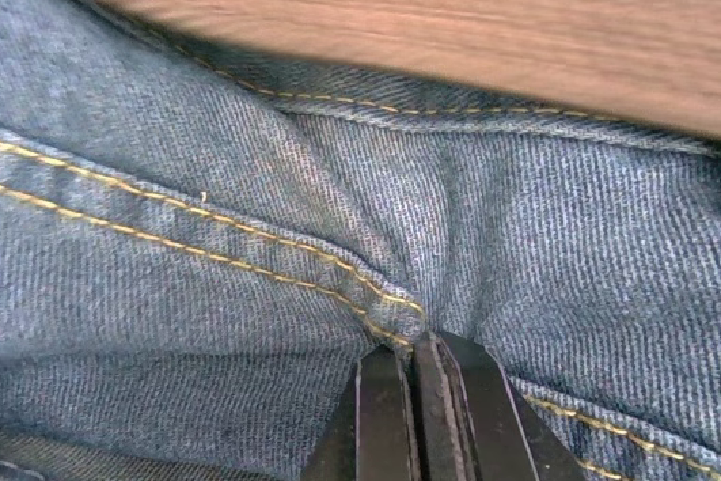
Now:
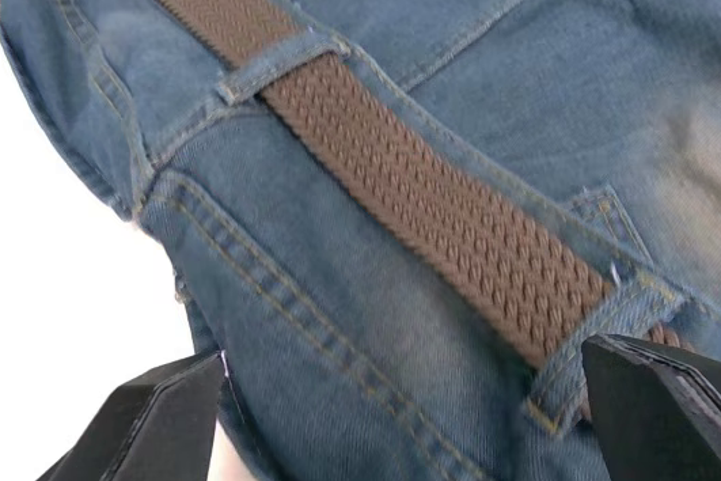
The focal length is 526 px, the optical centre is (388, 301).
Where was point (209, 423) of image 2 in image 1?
on the gripper
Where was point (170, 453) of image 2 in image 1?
on the gripper
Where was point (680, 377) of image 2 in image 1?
on the gripper
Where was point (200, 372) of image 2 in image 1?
on the gripper
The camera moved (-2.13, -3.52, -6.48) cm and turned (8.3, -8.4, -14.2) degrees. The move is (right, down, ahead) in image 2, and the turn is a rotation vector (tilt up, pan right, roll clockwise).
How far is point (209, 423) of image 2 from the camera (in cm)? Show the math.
Match in image 1: it moves with the camera, so can't triangulate
Estimated depth ≈ 9.4 cm
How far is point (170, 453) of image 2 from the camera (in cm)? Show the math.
Match in image 1: it moves with the camera, so can't triangulate
Estimated depth ≈ 7.7 cm
